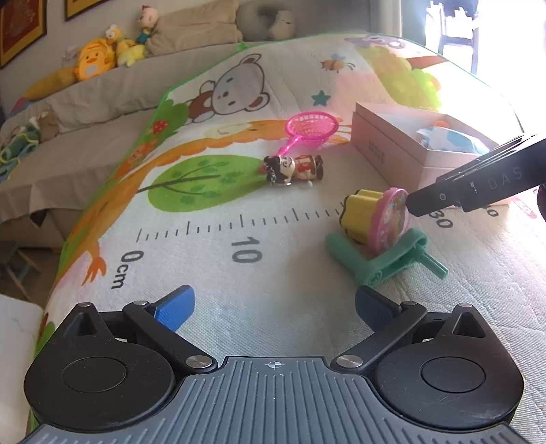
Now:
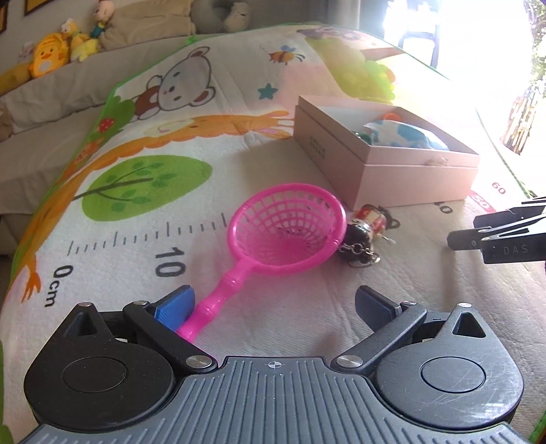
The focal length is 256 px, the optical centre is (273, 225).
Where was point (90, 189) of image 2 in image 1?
[156, 183]
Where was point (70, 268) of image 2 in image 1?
[140, 253]
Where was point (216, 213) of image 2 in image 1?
[287, 208]
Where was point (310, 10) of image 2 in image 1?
[353, 18]
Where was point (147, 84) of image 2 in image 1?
[200, 89]
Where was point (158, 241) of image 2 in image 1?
[233, 231]
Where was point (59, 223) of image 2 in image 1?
[124, 213]
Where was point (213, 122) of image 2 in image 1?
[271, 126]
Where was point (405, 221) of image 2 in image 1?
[457, 222]
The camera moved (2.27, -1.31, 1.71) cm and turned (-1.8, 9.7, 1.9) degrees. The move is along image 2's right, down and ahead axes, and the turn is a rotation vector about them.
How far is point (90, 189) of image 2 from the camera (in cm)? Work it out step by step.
Match in image 1: (156, 183)
Lens distortion: too large to triangulate
Estimated depth ~ 25.3 cm
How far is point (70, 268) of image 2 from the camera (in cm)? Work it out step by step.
Match in image 1: (140, 253)
Lens distortion: too large to triangulate
Estimated depth ~ 16.1 cm
